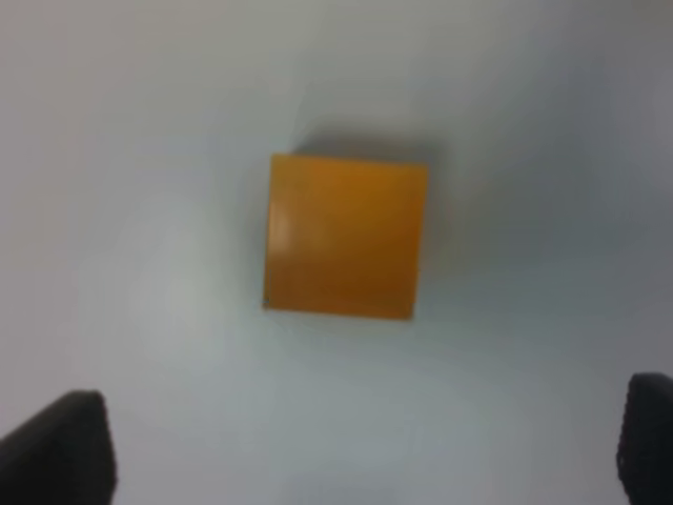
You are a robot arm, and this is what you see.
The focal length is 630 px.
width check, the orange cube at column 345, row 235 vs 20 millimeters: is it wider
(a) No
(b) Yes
b
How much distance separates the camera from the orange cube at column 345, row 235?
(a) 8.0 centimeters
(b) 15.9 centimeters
b
